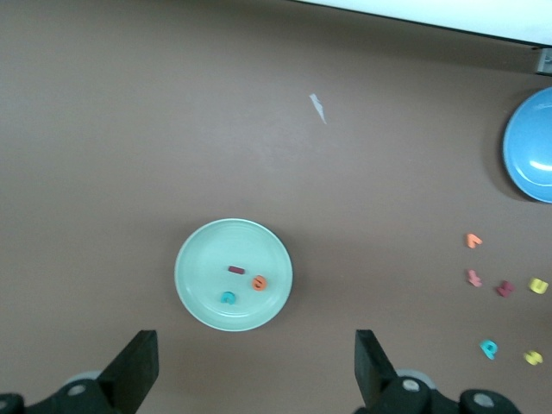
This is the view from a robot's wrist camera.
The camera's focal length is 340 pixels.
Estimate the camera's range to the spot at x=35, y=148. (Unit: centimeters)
Looks like 56.0 cm.
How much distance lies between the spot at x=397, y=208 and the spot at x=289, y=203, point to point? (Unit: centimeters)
I get 19.1 cm.
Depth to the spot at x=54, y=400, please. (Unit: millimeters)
Around 99 mm.
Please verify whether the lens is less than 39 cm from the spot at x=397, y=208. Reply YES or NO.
NO
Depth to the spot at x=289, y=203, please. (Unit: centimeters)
Depth: 58.2 cm.
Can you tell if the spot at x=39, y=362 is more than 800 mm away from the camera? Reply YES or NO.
NO
